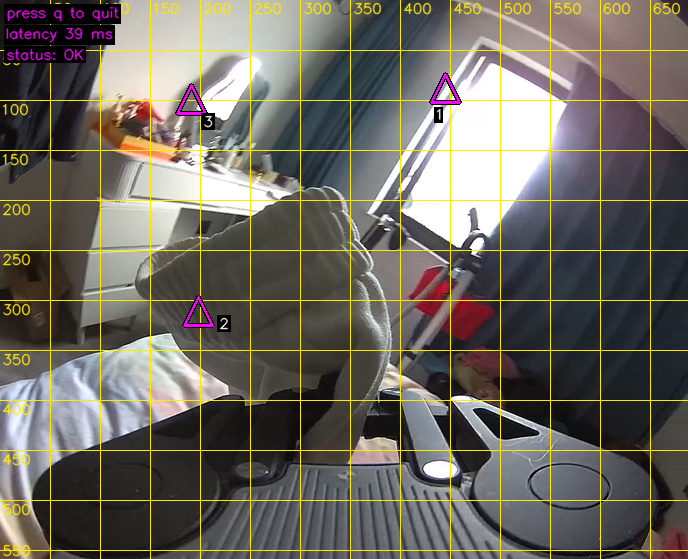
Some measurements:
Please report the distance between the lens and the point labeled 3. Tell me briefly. It's roughly 148 cm from the lens.
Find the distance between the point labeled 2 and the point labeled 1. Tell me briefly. Estimated: 243 cm.
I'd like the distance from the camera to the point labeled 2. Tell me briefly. Maybe 10 cm.
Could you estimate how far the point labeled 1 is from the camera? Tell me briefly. That's 185 cm.
